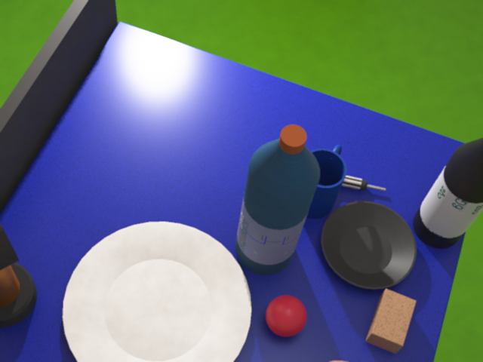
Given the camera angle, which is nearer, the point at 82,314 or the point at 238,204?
the point at 82,314

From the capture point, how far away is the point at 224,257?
1079 millimetres

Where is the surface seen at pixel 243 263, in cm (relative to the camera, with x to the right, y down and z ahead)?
(0.3, 12.1, 108.3)

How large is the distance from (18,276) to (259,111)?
469 millimetres

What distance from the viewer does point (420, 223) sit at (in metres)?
1.114

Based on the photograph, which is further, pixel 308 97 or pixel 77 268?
pixel 308 97

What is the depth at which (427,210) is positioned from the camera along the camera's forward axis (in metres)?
1.082

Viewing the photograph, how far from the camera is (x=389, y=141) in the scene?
122.0cm

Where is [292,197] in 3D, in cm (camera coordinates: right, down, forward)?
(6.1, 1.9, 88.1)

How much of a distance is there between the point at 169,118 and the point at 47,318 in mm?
376

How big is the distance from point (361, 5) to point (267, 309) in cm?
174.9

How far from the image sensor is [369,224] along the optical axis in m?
1.135

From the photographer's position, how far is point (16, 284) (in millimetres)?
985

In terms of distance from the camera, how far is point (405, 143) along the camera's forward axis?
1.220m

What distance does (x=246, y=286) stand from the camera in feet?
3.470

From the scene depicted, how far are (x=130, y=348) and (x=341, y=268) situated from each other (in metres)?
0.324
